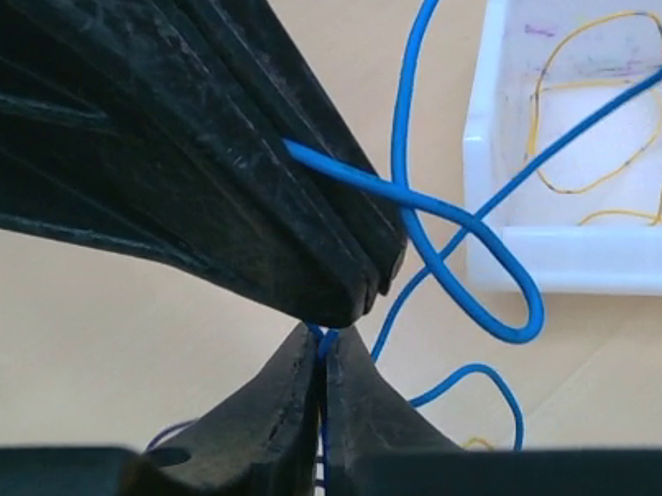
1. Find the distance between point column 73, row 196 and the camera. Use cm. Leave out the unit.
9.4
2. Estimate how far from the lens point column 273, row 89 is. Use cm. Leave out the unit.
7.5
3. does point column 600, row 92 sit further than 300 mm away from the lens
yes
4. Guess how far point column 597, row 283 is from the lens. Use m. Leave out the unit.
0.267
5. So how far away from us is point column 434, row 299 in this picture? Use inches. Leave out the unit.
12.8
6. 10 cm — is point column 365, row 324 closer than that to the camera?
no
